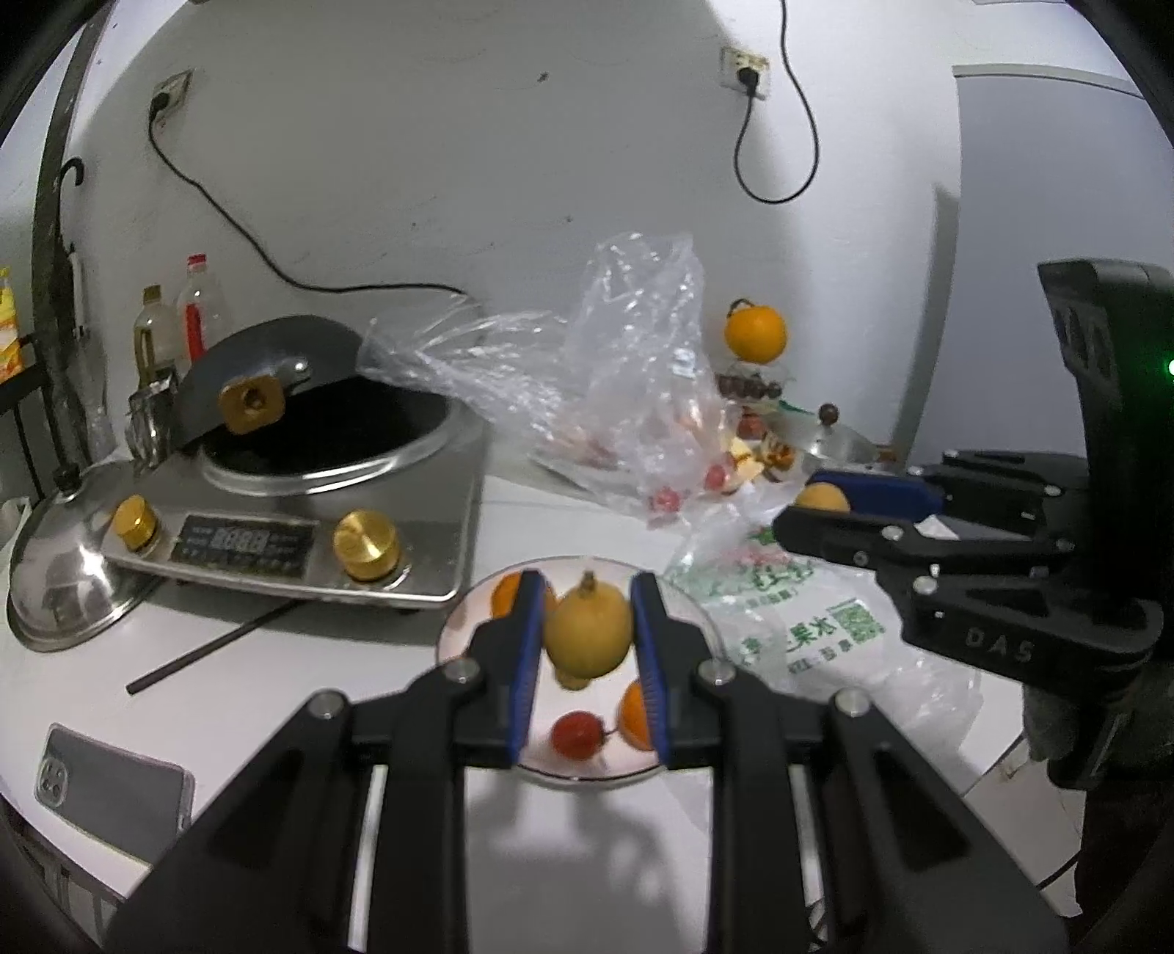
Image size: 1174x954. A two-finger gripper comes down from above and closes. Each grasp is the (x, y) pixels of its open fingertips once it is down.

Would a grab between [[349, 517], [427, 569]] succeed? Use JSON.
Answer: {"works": true}

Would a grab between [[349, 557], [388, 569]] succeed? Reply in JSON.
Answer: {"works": false, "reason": "too_narrow"}

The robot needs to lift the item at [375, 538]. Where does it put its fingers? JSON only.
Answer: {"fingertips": [[325, 571], [416, 541]]}

